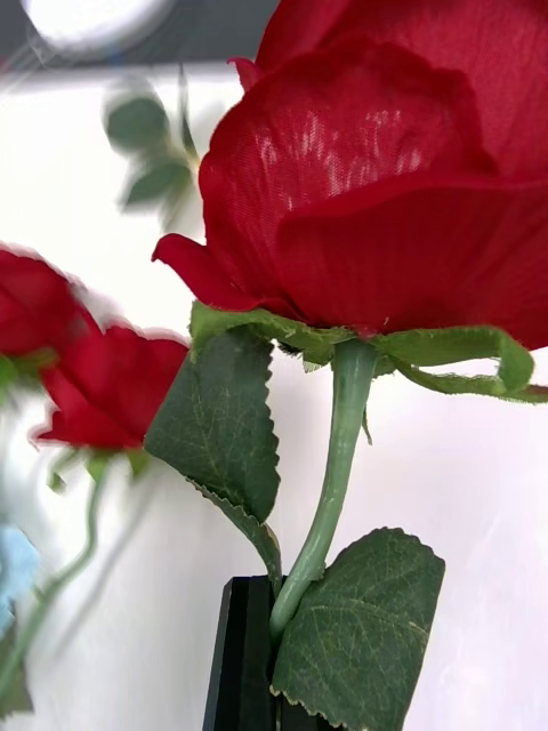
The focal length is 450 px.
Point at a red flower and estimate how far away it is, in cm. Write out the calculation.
Location: (114, 386)
Endpoints: (97, 447), (121, 327)
Span in the image = √((121 − 97)² + (447 − 327)²) = 122 px
Actual span ≈ 5.7 cm
Depth = focal length × actual span / span in the image = 450 × 5.7 / 122 = 21.0 cm
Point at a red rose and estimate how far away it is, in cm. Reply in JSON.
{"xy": [34, 305], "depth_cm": 23.7}
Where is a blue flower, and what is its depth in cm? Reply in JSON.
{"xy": [19, 577], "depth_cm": 25.4}
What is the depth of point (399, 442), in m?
0.230
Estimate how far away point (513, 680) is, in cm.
19.4
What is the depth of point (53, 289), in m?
0.241
